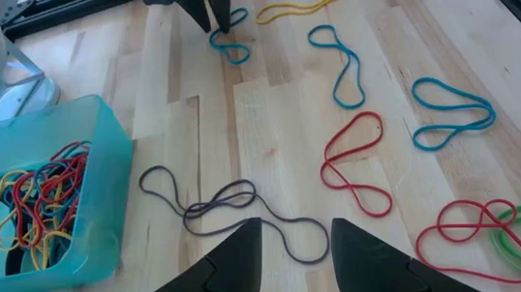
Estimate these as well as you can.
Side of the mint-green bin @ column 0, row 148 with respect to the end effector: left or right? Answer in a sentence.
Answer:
To bring the tool in line with the mint-green bin @ column 0, row 148, nudge it left.
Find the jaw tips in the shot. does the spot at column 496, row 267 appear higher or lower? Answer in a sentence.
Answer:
In the shot, the spot at column 496, row 267 appears lower than the jaw tips.
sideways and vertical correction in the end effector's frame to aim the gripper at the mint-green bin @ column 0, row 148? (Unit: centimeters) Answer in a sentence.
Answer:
To center the mint-green bin @ column 0, row 148 on the tool axis, the gripper moves 33.1 cm left and 3.9 cm down.
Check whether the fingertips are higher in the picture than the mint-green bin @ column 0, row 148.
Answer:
No.
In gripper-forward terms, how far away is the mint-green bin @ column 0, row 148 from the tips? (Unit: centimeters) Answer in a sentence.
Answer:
Along where the gripper points, the separation between its tips and the mint-green bin @ column 0, row 148 is 26.1 cm.
